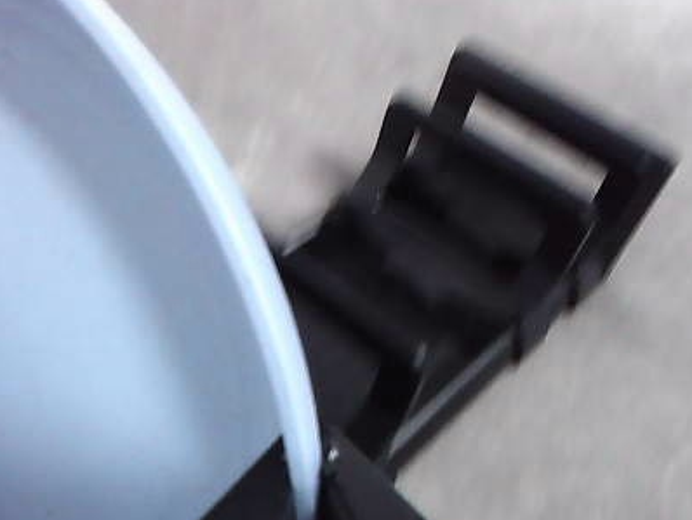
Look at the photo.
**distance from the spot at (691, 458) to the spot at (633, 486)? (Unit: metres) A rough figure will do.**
0.03 metres

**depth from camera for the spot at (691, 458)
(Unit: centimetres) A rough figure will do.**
34 centimetres

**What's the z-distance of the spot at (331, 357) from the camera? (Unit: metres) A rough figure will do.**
0.30 metres

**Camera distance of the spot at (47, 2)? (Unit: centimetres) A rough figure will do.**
12 centimetres

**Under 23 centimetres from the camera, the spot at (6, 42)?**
yes

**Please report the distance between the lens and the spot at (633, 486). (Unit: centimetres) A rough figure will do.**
33 centimetres

